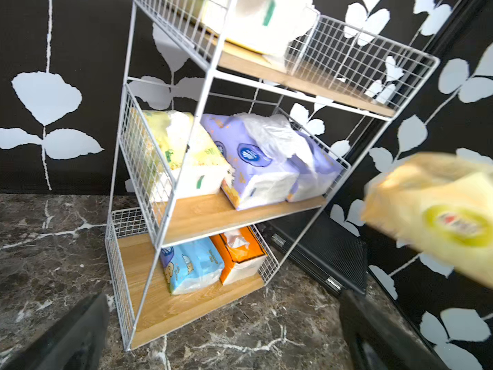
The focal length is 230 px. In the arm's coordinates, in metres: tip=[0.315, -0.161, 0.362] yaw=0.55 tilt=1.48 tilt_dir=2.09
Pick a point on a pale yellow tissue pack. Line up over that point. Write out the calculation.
Pale yellow tissue pack: at (473, 213)
Where the gripper would land: below the picture
Offset right in the picture ≈ 0.153 m
Offset up in the picture ≈ 0.061 m
Picture right, in the arm's axes = (cos(yaw), sin(yaw)) = (cos(0.55), sin(0.55)) = (0.853, 0.523)
Picture up, in the arm's axes = (-sin(yaw), cos(yaw)) = (-0.523, 0.853)
Move = offset right * picture right + offset up * picture up = 0.153 * (0.853, 0.523) + 0.061 * (-0.523, 0.853) = (0.099, 0.132) m
New position = tip + move = (0.315, -0.161) + (0.099, 0.132) = (0.414, -0.029) m
Length of the move = sqrt(0.099^2 + 0.132^2) = 0.165 m
Lined up already (within 0.02 m)? 0.165 >= 0.02, so no
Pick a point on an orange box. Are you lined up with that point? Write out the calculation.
Orange box: at (244, 259)
Where the gripper would land: below the picture
Offset right in the picture ≈ 0.133 m
Offset up in the picture ≈ 0.250 m
Picture right, in the arm's axes = (cos(yaw), sin(yaw)) = (cos(0.55), sin(0.55)) = (0.853, 0.523)
Picture up, in the arm's axes = (-sin(yaw), cos(yaw)) = (-0.523, 0.853)
Move = offset right * picture right + offset up * picture up = 0.133 * (0.853, 0.523) + 0.250 * (-0.523, 0.853) = (-0.017, 0.283) m
New position = tip + move = (0.315, -0.161) + (-0.017, 0.283) = (0.298, 0.122) m
Length of the move = sqrt((-0.017)^2 + 0.283^2) = 0.284 m
Lined up (within 0.02 m)? 0.284 >= 0.02, so no
